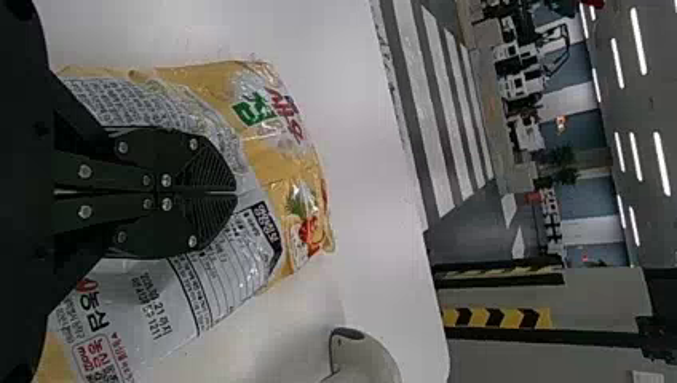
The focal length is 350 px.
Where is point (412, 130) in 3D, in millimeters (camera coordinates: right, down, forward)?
(573, -500, 2894)

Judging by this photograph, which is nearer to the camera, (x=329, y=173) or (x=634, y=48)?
(x=329, y=173)

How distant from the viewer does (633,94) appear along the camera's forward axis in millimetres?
7583

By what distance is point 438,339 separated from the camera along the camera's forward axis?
59.6cm

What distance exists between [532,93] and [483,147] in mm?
4296

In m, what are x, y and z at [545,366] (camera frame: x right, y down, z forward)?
(1.172, 1.028, 2.001)

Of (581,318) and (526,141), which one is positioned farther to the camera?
(526,141)

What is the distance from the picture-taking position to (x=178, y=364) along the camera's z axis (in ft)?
0.734

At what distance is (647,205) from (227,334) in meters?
10.782

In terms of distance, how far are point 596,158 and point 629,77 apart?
5288 millimetres

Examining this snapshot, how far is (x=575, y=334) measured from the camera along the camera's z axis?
48.01 inches

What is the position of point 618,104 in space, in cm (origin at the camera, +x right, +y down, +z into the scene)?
(728.9, -227.2, 911.9)

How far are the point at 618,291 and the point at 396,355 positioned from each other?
2342 millimetres

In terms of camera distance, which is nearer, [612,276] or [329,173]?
[329,173]

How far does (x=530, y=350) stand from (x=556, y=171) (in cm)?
1254.7

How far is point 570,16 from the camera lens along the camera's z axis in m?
5.374

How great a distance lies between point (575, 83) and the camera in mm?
12205

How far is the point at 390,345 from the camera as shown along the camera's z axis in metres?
0.456

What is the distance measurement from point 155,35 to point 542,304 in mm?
2517

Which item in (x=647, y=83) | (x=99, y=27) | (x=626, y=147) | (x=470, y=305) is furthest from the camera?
(x=626, y=147)

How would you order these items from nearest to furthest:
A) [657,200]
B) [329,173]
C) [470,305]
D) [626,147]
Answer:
[329,173] → [470,305] → [657,200] → [626,147]

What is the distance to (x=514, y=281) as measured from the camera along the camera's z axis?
201.7 centimetres

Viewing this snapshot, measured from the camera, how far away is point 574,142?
40.502 ft
